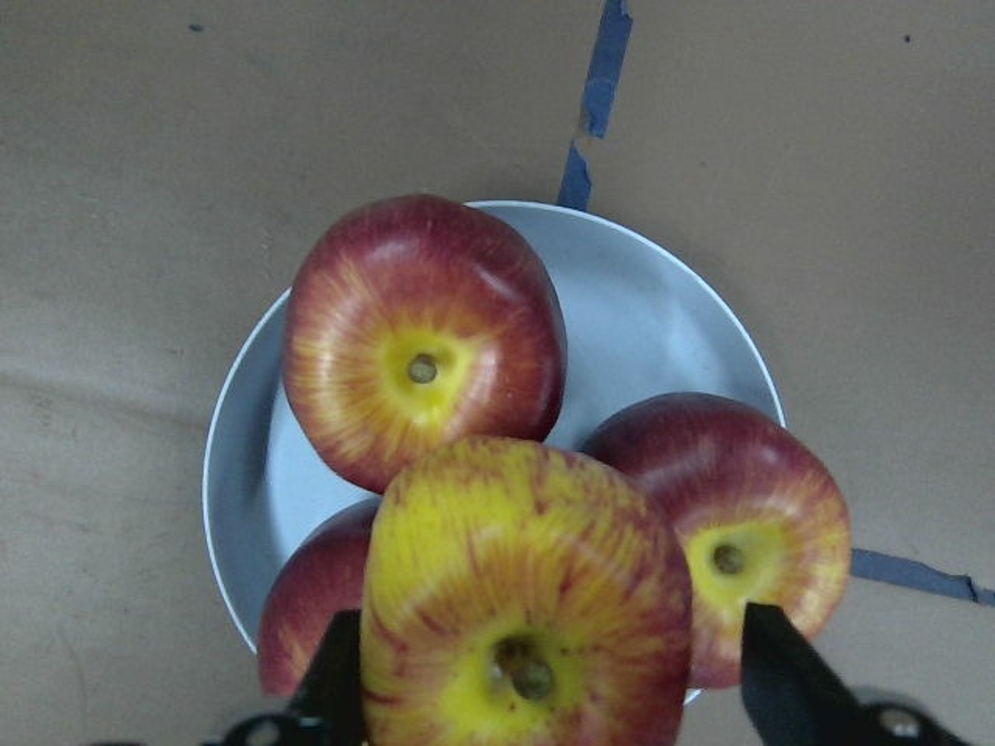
What's the approach distance from the fingertips to the silver plate seen at (650, 333)? A rough figure will do. ~8 cm
What's the range from the camera to the pale red-and-yellow apple seen at (526, 617)? A rough figure will do. ~12 cm
How far to the left or right of where the gripper is pointing is the silver plate seen at (650, 333)? A rough figure will do. right: 4 cm
Say the move that gets the fingers lined up with the pale red-and-yellow apple seen at (526, 617). A rough figure will do. left: 1 cm, then up: 2 cm
